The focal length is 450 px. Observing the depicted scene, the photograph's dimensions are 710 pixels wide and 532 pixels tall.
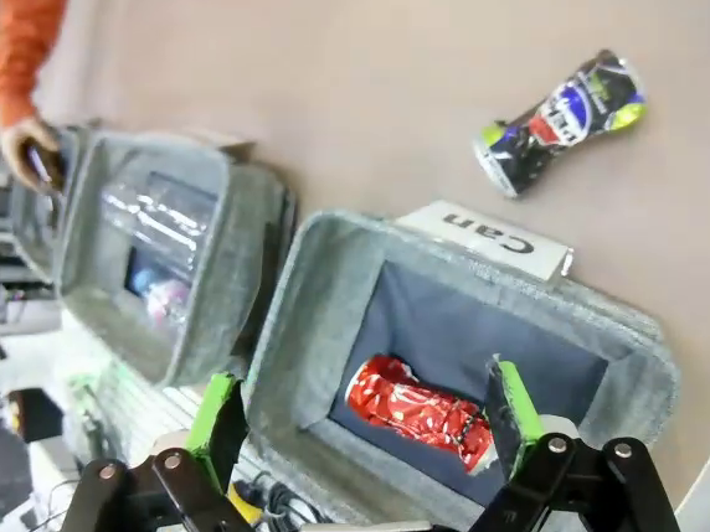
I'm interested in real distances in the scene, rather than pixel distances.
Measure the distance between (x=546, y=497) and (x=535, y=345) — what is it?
262mm

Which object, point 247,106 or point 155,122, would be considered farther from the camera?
point 155,122

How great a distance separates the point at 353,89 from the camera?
0.408 metres

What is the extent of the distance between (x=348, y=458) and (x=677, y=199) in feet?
1.165

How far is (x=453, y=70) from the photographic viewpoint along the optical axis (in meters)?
0.359

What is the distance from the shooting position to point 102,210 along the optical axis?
538 mm

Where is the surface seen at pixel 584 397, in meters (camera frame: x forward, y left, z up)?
(0.300, -0.171, -0.098)

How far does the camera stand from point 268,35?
1.512 ft

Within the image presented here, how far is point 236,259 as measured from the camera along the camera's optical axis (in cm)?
38.2

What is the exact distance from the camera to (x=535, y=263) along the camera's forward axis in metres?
0.277

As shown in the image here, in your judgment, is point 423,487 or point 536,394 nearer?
point 536,394

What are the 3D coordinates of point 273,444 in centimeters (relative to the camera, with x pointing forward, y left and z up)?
(36.9, 7.0, -15.5)

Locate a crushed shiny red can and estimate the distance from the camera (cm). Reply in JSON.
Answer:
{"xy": [422, 413], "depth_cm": 32.9}

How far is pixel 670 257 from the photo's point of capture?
10.91 inches

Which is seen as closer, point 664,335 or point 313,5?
point 664,335

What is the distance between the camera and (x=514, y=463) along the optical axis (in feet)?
0.336

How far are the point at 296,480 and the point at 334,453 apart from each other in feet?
0.205

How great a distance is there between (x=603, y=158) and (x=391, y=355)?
23.7cm
